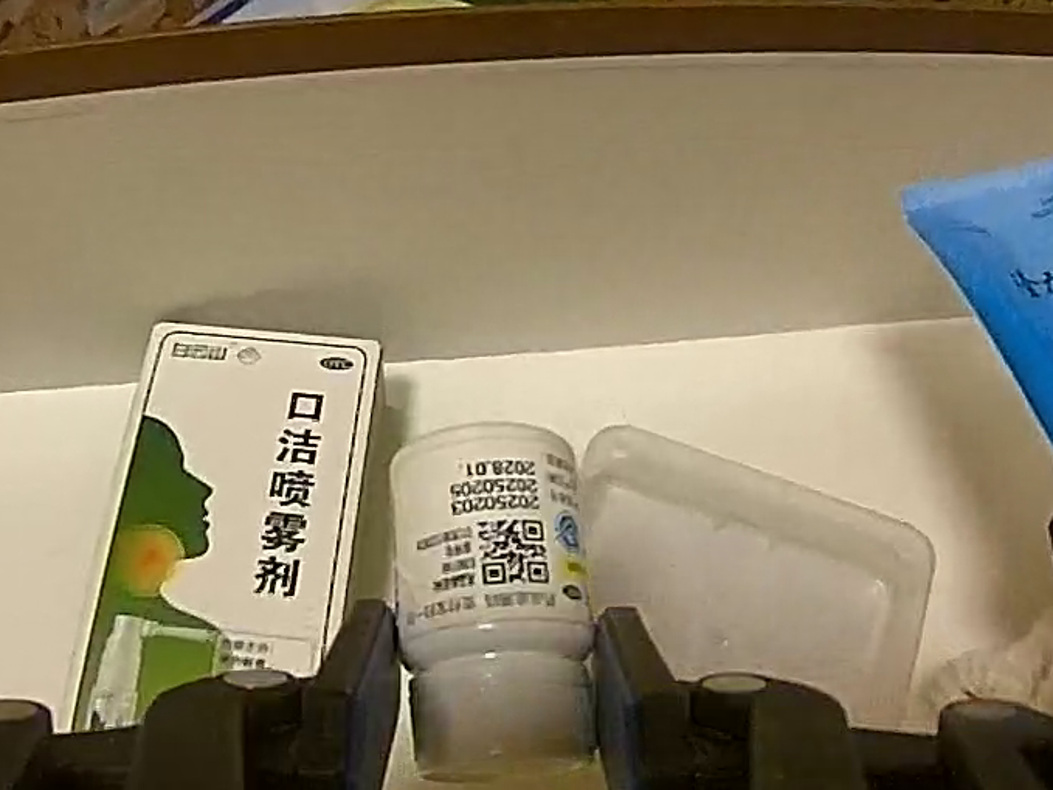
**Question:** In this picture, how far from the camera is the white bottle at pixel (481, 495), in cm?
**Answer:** 15.0 cm

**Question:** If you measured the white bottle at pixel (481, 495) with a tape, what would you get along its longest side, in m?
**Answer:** 0.046 m

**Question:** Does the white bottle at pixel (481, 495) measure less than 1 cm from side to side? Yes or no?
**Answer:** No

